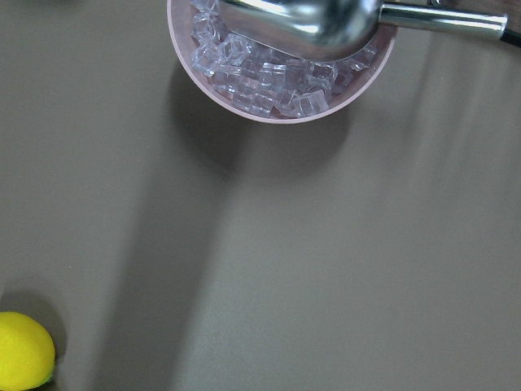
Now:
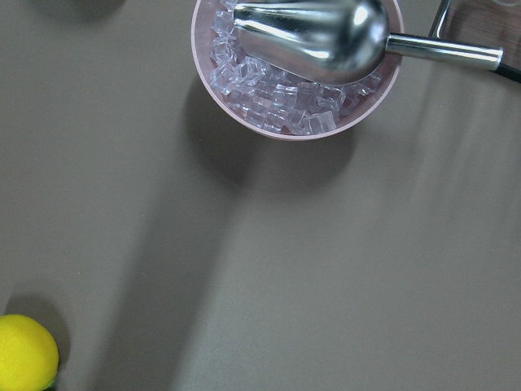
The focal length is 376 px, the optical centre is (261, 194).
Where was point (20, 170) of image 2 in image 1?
[2, 164]
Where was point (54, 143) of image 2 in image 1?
[35, 134]
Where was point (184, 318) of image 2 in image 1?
[179, 308]
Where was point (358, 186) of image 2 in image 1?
[354, 168]
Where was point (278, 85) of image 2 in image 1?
[265, 64]
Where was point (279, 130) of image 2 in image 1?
[268, 112]
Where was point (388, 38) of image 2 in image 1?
[382, 8]
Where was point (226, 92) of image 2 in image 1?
[210, 73]
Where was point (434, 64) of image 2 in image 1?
[432, 35]
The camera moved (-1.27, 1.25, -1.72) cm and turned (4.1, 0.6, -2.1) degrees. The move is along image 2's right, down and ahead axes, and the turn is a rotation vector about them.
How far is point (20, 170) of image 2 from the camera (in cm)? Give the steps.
Match in image 1: (2, 164)
Lens distortion: small
With the camera's turn undone = (2, 164) rotated by (-4.1, -0.6, 2.1) degrees = (-2, 181)
Parallax in x = -2 - 20 = -22 px
Pixels from centre = -2 - 261 = -263 px
Depth = (focal length × move right - pixels from centre × move ahead) / parallax = (376 × (-1.27) - (-263) × (-1.72)) / (-22) = (-477.52 - 452.36) / (-22) = -929.88 / (-22) = 42.3 cm
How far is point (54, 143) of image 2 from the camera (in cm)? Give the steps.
Match in image 1: (35, 134)
Lens distortion: small
With the camera's turn undone = (35, 134) rotated by (-4.1, -0.6, 2.1) degrees = (34, 153)
Parallax in x = 34 - 54 = -20 px
Pixels from centre = 34 - 261 = -227 px
Depth = (focal length × move right - pixels from centre × move ahead) / parallax = (376 × (-1.27) - (-227) × (-1.72)) / (-20) = (-477.52 - 390.44) / (-20) = -867.96 / (-20) = 43.4 cm
